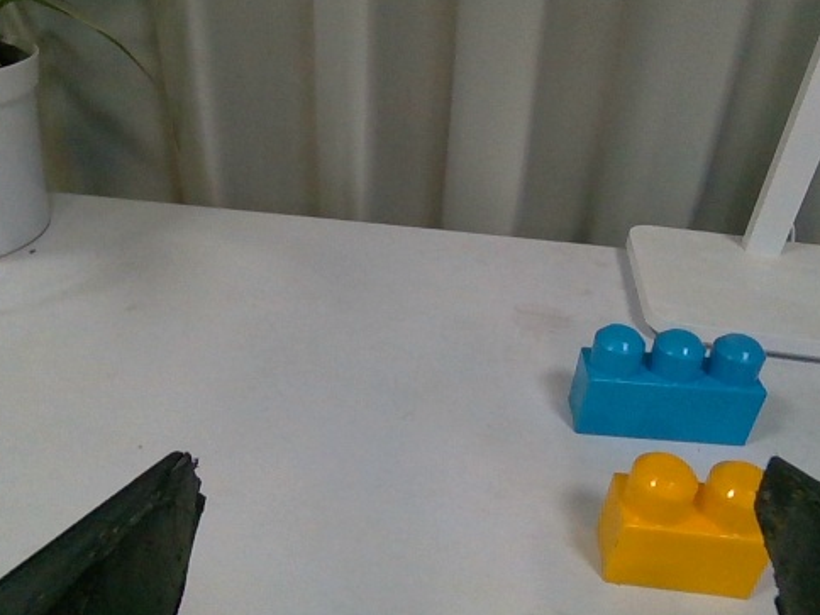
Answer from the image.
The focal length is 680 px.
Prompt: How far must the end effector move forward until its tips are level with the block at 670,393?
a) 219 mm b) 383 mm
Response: a

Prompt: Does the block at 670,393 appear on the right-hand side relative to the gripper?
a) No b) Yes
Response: b

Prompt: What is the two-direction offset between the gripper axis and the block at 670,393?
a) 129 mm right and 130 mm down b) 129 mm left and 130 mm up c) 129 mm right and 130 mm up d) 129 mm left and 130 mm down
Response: a

